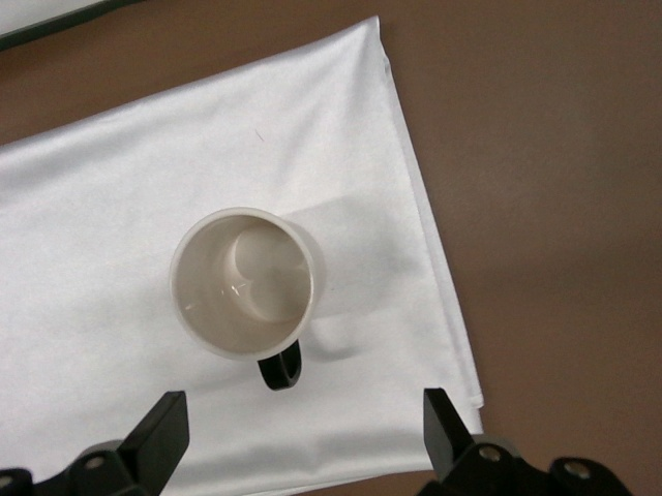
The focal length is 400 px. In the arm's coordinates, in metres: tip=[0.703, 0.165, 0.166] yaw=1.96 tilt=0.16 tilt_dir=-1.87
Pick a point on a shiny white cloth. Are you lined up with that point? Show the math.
Shiny white cloth: at (295, 134)
Where the gripper would land: (342, 320)
Offset right in the image ≈ -0.035 m
Offset up in the image ≈ 0.149 m
Image right, in the arm's axes = (cos(yaw), sin(yaw)) = (cos(1.96), sin(1.96)) = (-0.379, 0.925)
Image up, in the arm's axes = (-sin(yaw), cos(yaw)) = (-0.925, -0.379)
Move = offset right × image right + offset up × image up = -0.035 × (-0.379, 0.925) + 0.149 × (-0.925, -0.379) = (-0.125, -0.089) m
Goal = tip + move = (0.703, 0.165) + (-0.125, -0.089) = (0.578, 0.076) m
Length of the move = √((-0.125)² + (-0.089)²) = 0.153 m
Lined up (within 0.02 m)? 0.153 ≥ 0.02, so no
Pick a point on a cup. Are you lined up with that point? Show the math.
Cup: at (242, 269)
Where the gripper would land: (342, 320)
Offset right in the image ≈ -0.082 m
Offset up in the image ≈ 0.041 m
Image right, in the arm's axes = (cos(yaw), sin(yaw)) = (cos(1.96), sin(1.96)) = (-0.379, 0.925)
Image up, in the arm's axes = (-sin(yaw), cos(yaw)) = (-0.925, -0.379)
Move = offset right × image right + offset up × image up = -0.082 × (-0.379, 0.925) + 0.041 × (-0.925, -0.379) = (-0.007, -0.091) m
Goal = tip + move = (0.703, 0.165) + (-0.007, -0.091) = (0.696, 0.074) m
Length of the move = √((-0.007)² + (-0.091)²) = 0.091 m
Lined up (within 0.02 m)? 0.091 ≥ 0.02, so no
